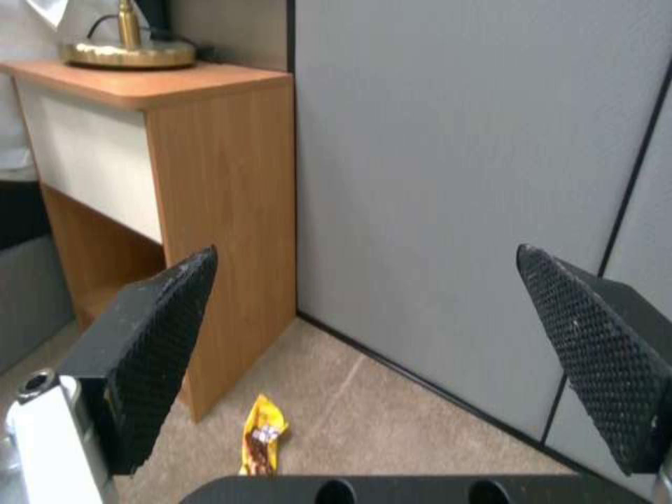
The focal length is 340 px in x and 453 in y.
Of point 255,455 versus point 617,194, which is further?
point 255,455

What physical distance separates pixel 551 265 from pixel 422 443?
57.1cm

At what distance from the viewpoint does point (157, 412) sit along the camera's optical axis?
0.086m

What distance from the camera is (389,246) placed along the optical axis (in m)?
0.656

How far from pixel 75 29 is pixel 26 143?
0.190 meters

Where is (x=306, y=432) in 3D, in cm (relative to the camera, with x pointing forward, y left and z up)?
(61.3, 5.2, -24.3)

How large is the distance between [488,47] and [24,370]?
97.9 cm

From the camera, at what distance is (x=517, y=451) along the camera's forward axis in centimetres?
60.2

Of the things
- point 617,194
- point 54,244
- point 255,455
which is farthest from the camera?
point 54,244

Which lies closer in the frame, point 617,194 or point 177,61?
point 617,194

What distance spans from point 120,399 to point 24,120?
78.0 cm

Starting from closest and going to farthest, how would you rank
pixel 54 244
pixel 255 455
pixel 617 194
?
1. pixel 617 194
2. pixel 255 455
3. pixel 54 244

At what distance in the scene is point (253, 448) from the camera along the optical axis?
0.553 m

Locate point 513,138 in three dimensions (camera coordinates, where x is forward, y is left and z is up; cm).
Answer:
(48.5, -25.4, 12.3)

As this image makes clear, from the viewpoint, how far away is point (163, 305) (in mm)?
87

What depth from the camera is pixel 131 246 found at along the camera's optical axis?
2.762 ft

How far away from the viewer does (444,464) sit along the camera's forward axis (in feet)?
1.897

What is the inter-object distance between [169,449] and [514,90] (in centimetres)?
69.2

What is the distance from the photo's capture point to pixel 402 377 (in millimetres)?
722

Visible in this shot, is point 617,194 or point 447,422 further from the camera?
point 447,422

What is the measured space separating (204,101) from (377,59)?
10.99 inches

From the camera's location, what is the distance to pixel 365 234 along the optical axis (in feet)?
2.231

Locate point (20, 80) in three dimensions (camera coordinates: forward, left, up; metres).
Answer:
(0.581, 0.537, 0.220)
